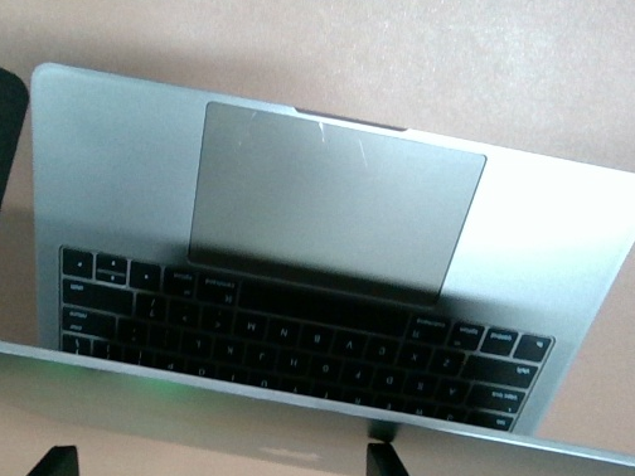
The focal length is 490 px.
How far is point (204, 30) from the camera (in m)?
0.224
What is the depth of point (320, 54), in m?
0.224
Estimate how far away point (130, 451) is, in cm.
32.5
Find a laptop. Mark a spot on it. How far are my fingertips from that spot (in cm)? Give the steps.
Where the fingertips would meet: at (225, 454), depth ~ 16.4 cm
Laptop: at (236, 246), depth ~ 25.6 cm
Forward = object depth - fingertip depth = 25.6 - 16.4 = 9.2 cm
Right of the fingertips ~ 0.0 cm
Down from the fingertips ~ -7.5 cm
Total distance = sqrt(forward**2 + right**2 + down**2) = sqrt(9.2**2 + 0.0**2 + (-7.5)**2) = 11.9 cm
